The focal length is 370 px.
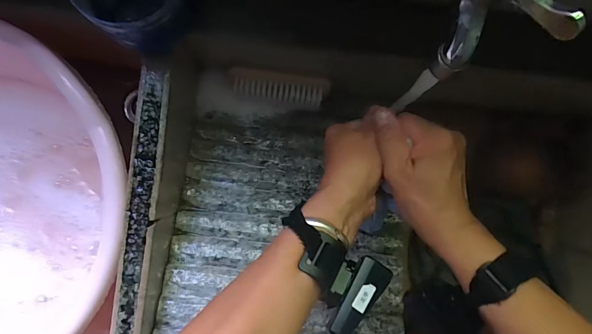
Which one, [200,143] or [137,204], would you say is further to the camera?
[200,143]

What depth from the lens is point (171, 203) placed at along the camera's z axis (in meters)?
0.46

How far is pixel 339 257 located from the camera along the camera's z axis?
1.002 ft

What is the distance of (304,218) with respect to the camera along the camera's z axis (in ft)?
0.99

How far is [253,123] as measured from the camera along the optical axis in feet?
1.73

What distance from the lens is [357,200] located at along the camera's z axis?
31.6 cm

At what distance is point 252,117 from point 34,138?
30.0cm

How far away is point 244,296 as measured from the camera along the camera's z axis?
0.26 m

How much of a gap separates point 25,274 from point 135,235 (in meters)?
0.25

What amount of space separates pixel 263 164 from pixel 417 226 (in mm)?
250

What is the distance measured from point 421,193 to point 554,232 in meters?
0.41

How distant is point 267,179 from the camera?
1.648 ft

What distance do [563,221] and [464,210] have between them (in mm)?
376

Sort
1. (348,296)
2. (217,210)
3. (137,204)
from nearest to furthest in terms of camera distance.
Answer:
1. (348,296)
2. (137,204)
3. (217,210)

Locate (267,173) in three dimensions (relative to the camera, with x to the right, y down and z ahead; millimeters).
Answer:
(-38, 10, 504)

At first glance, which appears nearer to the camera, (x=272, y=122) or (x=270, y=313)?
(x=270, y=313)

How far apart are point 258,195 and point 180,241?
11.4cm

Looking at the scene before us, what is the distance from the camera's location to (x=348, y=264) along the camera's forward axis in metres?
0.31

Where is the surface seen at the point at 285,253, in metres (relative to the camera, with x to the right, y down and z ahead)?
(-0.008, 0.066, 0.282)

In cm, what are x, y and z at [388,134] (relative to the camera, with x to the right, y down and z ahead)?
(8.4, -2.9, 33.1)

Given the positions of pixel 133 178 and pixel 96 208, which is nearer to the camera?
pixel 133 178

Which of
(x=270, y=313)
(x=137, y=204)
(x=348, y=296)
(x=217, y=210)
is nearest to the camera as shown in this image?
(x=270, y=313)

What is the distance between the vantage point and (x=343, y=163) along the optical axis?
1.074ft
